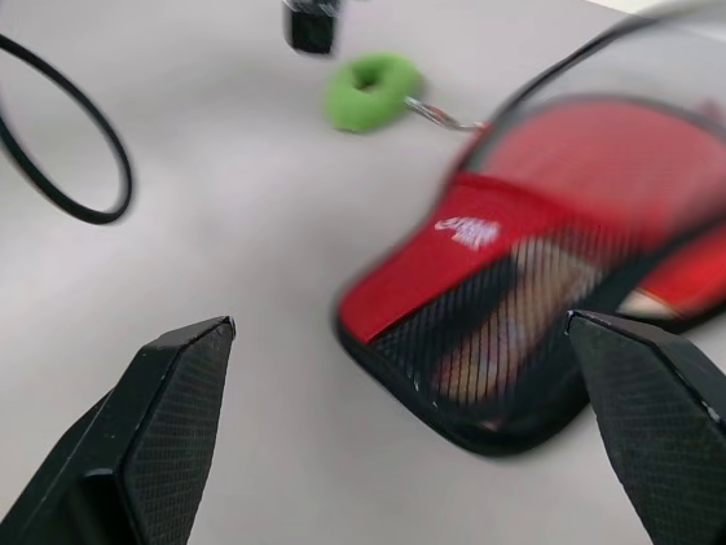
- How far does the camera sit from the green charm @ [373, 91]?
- The green charm @ [373, 91] sits about 36 cm away.
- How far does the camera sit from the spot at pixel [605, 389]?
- The spot at pixel [605, 389] sits about 9 cm away.
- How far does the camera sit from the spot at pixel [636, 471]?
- The spot at pixel [636, 471] sits about 8 cm away.
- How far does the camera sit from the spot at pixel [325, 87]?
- The spot at pixel [325, 87] sits about 38 cm away.
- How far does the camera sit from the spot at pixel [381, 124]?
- The spot at pixel [381, 124] sits about 36 cm away.
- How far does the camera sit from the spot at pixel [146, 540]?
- The spot at pixel [146, 540] sits about 6 cm away.
